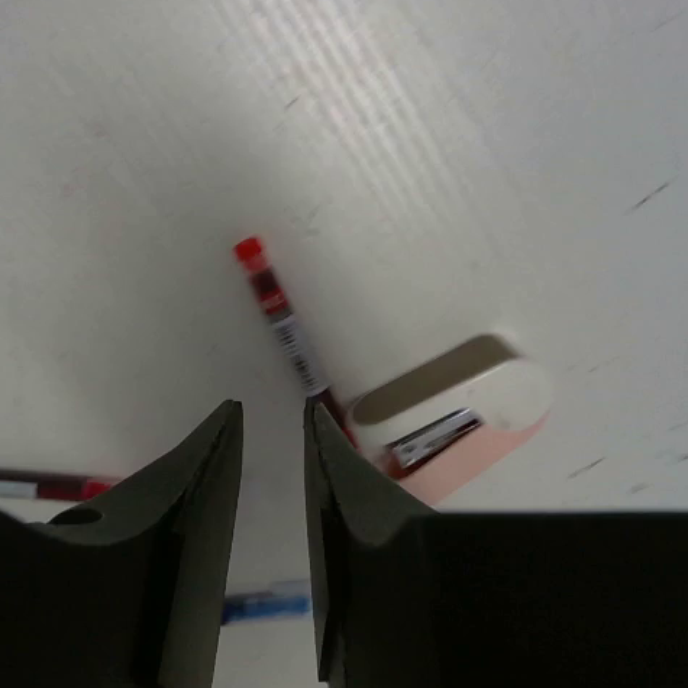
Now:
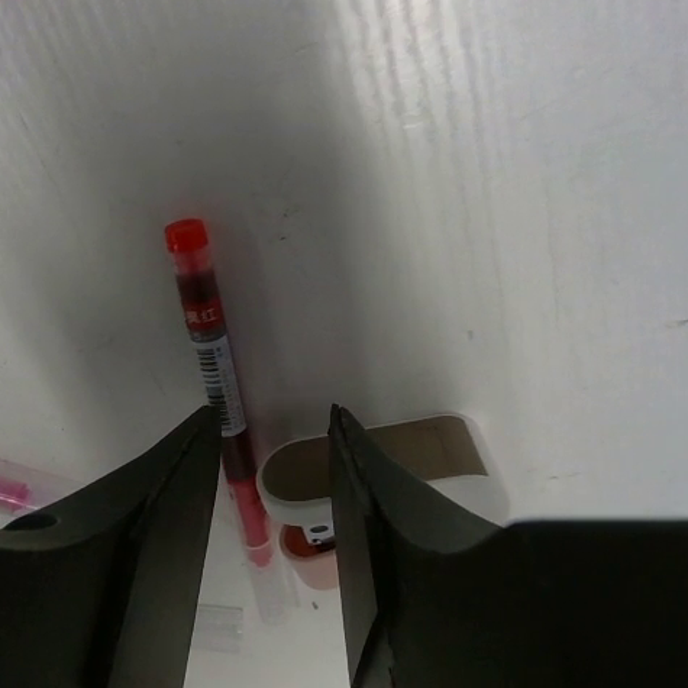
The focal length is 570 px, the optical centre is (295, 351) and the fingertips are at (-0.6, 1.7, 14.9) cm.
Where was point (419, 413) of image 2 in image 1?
[457, 339]
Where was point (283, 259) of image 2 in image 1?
[319, 246]
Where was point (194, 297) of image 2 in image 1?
[262, 290]
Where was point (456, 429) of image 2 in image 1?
[488, 344]
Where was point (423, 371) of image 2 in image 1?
[450, 304]
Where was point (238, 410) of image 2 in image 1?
[318, 370]
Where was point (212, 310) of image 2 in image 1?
[277, 296]
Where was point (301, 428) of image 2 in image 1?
[372, 376]
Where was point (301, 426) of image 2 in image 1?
[371, 375]
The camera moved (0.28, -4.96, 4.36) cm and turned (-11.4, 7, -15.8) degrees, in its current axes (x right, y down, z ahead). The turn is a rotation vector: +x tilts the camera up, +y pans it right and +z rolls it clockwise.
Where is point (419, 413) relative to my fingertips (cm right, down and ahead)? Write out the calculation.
Same point in image 1: (457, 339)
Lens distortion: small
Corrected for the turn = (457, 339) rotated by (11.4, -7, 15.8) degrees = (399, 262)
Disparity in y = 262 - 413 = -151 px
Pixels from centre = 262 - 351 = -89 px
Depth = (focal length * move down - pixels from centre * move ahead) / disparity = (570 * (-4.96) - (-89) * 4.36) / (-151) = (-2827.2 - (-388.04)) / (-151) = -2439.16 / (-151) = 16.2 cm
Right of the camera = (x - centre x) * depth / focal length = (419 - 295) * 16.2 / 570 = 3.5 cm
Down from the camera = (y - centre y) * depth / focal length = (413 - 351) * 16.2 / 570 = 1.8 cm
From the fingertips = (right, down, depth) - fingertips = (3.5, 1.8, 16.2) - (-0.6, 1.7, 14.9) = (4.1, 0.1, 1.3) cm
Between the fingers? maybe
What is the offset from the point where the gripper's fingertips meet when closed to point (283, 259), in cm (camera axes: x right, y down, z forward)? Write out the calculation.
Same point in image 1: (319, 246)
Lens distortion: small
Corrected for the turn = (319, 246) rotated by (11.4, -7, 15.8) degrees = (295, 126)
Disparity in y = 126 - 259 = -133 px
Pixels from centre = 126 - 351 = -225 px
Depth = (focal length * move down - pixels from centre * move ahead) / disparity = (570 * (-4.96) - (-225) * 4.36) / (-133) = (-2827.2 - (-981)) / (-133) = -1846.2 / (-133) = 13.9 cm
Right of the camera = (x - centre x) * depth / focal length = (283 - 295) * 13.9 / 570 = -0.3 cm
Down from the camera = (y - centre y) * depth / focal length = (259 - 351) * 13.9 / 570 = -2.2 cm
From the fingertips = (right, down, depth) - fingertips = (-0.3, -2.2, 13.9) - (-0.6, 1.7, 14.9) = (0.3, -3.9, -1.0) cm
Between the fingers? no
